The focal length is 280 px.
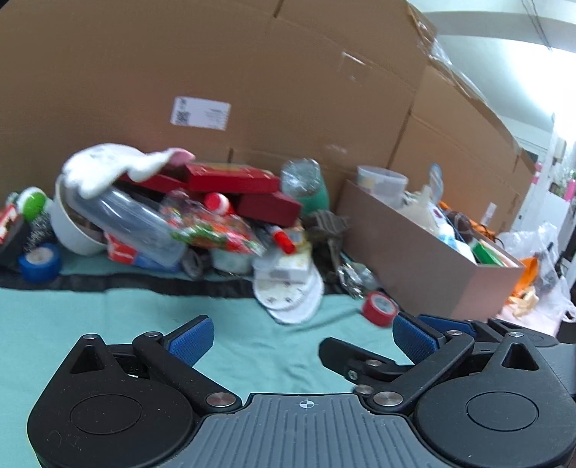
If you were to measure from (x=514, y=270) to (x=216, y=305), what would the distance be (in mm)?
460

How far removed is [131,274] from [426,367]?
0.986 feet

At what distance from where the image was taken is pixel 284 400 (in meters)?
0.060

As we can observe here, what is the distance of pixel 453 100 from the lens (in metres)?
0.551

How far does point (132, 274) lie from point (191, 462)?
28.7 centimetres

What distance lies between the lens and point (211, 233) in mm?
229

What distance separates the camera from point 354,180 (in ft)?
1.784

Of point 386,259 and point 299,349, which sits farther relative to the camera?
point 386,259

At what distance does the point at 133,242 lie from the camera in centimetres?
26.6

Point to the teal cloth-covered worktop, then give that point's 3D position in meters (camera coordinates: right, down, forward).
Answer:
(103, 326), at (-0.167, 0.080, 0.207)

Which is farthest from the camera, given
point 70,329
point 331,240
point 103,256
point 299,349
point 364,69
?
point 364,69

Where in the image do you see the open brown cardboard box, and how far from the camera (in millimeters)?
[426,257], 351 millimeters

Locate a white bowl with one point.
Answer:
(71, 227)

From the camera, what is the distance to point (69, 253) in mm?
273

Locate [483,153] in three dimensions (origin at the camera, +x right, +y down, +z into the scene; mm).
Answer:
(581, -254, 687)

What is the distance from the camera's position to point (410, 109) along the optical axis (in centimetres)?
51.7

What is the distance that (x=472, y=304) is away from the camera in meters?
0.330

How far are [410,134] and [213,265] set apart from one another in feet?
1.586

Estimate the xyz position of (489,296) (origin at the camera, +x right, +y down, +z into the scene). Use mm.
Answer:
(309, 94, 352)

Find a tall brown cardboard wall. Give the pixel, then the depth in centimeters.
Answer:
(255, 86), 37.8 centimeters

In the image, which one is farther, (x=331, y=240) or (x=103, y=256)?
(x=331, y=240)
